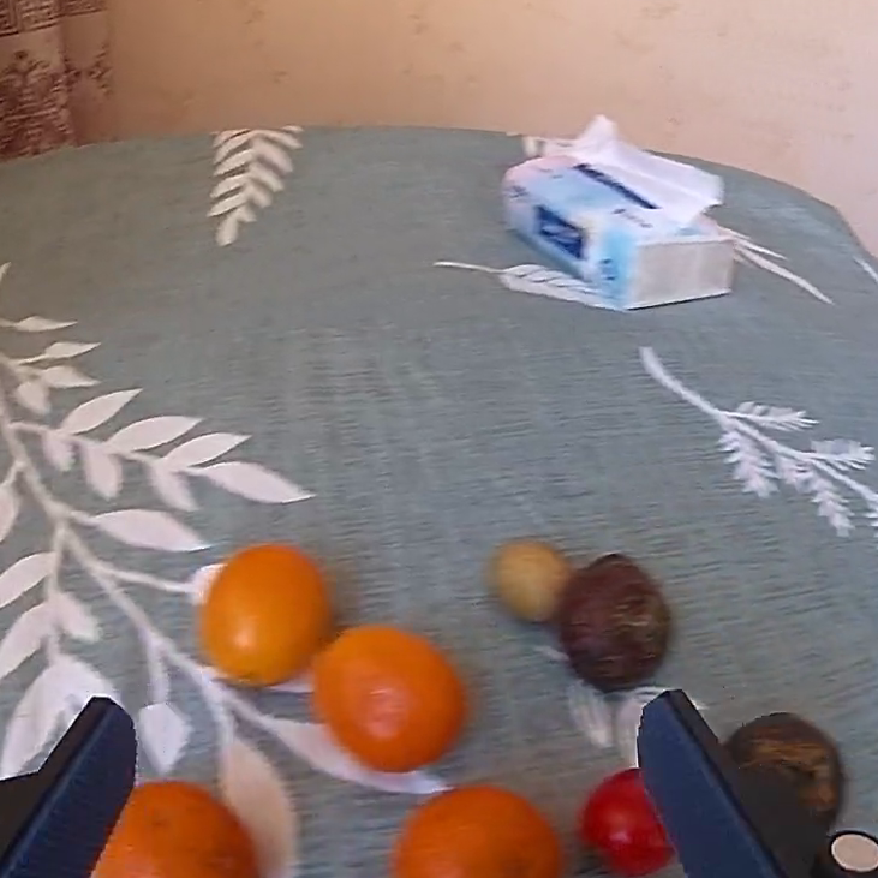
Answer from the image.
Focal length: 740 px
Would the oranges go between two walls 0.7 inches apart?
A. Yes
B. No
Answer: B.
